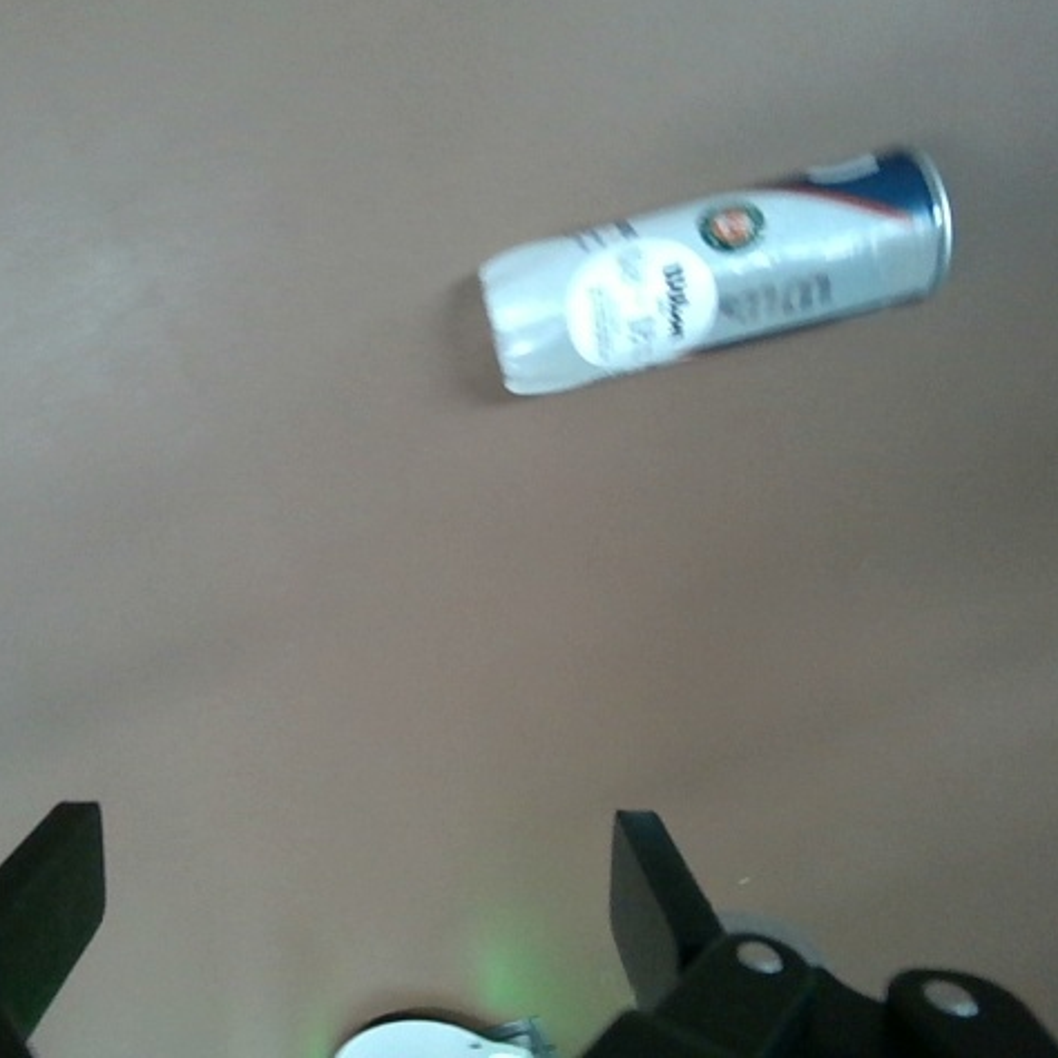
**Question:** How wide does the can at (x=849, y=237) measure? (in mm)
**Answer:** 70

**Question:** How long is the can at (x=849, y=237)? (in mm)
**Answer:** 213

